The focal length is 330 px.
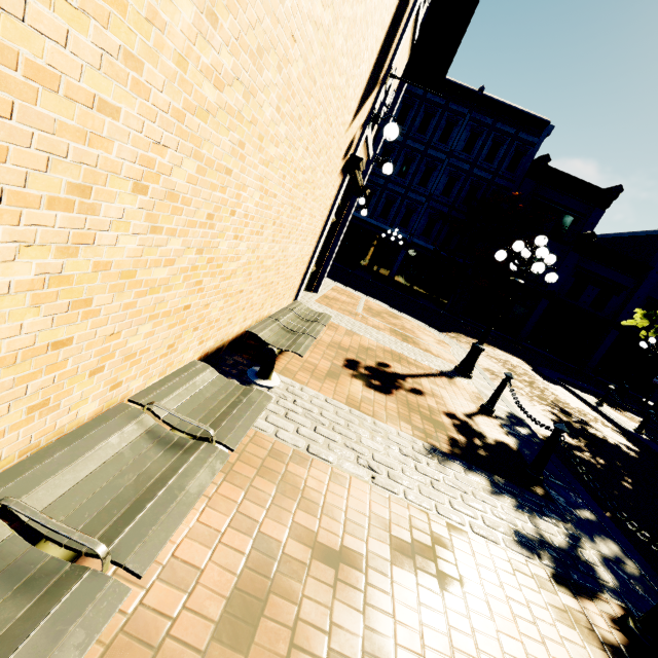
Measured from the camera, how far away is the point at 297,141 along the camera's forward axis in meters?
3.56

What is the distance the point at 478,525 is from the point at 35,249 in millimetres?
3912

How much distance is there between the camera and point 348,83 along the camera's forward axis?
4.34 metres

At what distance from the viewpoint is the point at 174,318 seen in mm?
2703

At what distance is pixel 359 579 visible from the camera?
2197 millimetres

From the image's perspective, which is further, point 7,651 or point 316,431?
point 316,431

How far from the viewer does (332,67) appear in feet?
11.8

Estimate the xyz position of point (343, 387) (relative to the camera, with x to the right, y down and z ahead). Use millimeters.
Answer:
(220, 857, 4852)

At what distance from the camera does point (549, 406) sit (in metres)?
9.77

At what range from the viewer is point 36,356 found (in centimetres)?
160

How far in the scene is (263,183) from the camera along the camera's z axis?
10.5 ft

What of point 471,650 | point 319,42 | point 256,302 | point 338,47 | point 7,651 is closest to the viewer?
point 7,651

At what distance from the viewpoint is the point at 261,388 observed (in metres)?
3.86

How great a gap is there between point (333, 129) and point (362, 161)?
1893mm

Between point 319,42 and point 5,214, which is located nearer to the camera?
point 5,214

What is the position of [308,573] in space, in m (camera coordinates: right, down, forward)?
(-0.13, 1.56, 2.10)

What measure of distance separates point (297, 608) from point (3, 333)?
2052 millimetres

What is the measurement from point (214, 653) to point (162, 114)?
267 centimetres

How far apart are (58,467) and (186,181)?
5.59 feet

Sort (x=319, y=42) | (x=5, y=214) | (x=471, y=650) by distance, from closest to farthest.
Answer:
(x=5, y=214), (x=471, y=650), (x=319, y=42)

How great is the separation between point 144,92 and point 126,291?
1069 millimetres

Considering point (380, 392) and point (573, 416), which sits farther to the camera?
point (573, 416)

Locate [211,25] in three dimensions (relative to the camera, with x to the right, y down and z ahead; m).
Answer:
(-0.62, -1.60, 1.74)
